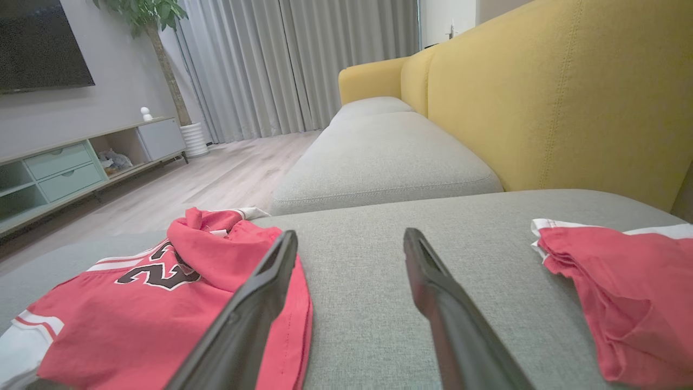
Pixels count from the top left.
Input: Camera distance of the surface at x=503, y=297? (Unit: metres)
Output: 0.22
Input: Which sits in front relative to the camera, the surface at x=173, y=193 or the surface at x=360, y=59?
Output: surface at x=173, y=193
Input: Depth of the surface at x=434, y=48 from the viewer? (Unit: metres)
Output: 1.40
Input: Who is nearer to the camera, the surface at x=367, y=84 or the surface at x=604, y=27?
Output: surface at x=604, y=27
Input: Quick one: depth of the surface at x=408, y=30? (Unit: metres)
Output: 3.04
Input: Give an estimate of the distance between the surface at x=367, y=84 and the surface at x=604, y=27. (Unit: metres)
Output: 2.39
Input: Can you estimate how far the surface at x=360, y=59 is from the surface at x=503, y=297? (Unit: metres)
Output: 3.57
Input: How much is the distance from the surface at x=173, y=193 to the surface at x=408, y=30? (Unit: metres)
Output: 3.02
